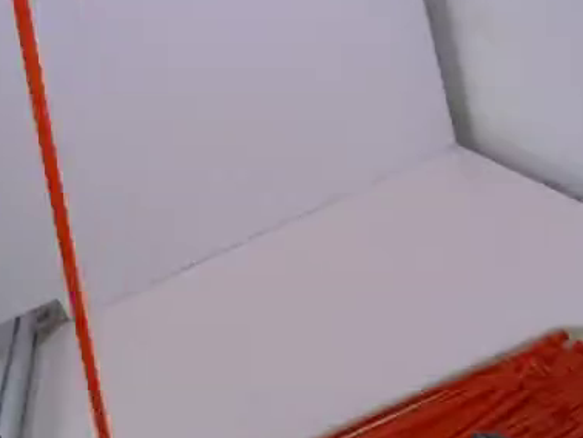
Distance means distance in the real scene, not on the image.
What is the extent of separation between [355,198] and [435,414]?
0.433 metres

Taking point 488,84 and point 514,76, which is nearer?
point 514,76

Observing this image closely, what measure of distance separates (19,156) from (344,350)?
1.529 feet

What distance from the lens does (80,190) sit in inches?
30.46

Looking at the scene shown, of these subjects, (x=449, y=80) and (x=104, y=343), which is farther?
(x=449, y=80)

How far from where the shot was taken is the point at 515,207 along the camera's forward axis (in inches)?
28.90

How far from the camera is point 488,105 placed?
85.0 centimetres

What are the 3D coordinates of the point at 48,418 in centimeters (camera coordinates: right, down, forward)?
(-27.3, 22.5, 64.6)

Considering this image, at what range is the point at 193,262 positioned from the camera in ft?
2.816

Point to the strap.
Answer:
[59, 213]

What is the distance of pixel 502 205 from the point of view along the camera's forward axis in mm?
746

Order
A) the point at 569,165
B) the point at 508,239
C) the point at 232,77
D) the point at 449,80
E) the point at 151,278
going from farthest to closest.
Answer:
the point at 449,80 → the point at 151,278 → the point at 232,77 → the point at 569,165 → the point at 508,239

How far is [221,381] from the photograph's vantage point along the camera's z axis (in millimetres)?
615

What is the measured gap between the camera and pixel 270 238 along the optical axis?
33.73 inches

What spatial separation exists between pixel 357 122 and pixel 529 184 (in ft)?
0.776

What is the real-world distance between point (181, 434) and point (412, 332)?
9.62 inches

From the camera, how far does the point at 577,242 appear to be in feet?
2.111

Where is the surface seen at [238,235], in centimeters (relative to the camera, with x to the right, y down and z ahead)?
(-7.7, 2.3, 86.2)
